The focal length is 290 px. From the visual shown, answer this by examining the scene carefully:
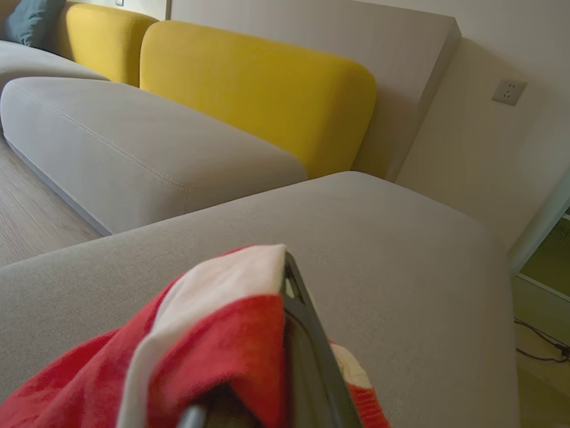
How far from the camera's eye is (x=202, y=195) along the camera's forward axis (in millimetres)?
614

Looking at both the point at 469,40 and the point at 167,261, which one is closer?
the point at 167,261

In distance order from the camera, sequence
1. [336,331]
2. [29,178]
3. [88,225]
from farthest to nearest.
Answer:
1. [29,178]
2. [88,225]
3. [336,331]

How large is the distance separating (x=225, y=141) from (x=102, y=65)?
3.996ft

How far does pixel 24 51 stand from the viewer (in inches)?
54.02

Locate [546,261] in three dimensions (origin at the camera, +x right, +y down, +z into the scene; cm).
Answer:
(103.7, 19.0, 119.3)

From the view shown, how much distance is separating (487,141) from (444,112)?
0.657ft

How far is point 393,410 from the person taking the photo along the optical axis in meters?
0.25

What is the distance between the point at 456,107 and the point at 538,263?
0.71m

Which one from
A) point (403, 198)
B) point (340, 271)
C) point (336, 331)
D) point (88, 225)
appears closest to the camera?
point (336, 331)

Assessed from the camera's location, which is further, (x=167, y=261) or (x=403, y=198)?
(x=403, y=198)

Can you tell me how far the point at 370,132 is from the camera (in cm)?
117.4

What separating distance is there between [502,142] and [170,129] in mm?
1185

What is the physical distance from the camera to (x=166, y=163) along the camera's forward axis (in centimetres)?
63.7

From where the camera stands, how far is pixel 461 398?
286 mm

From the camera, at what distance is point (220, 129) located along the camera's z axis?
890mm

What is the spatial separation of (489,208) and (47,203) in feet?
5.48

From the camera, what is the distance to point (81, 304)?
0.868ft

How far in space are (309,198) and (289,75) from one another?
1.888 ft

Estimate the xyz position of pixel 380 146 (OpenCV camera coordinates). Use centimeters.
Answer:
(37.3, -26.5, 117.5)

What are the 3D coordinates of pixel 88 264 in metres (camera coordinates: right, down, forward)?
(-0.217, 0.056, 0.311)

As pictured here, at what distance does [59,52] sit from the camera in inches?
67.09
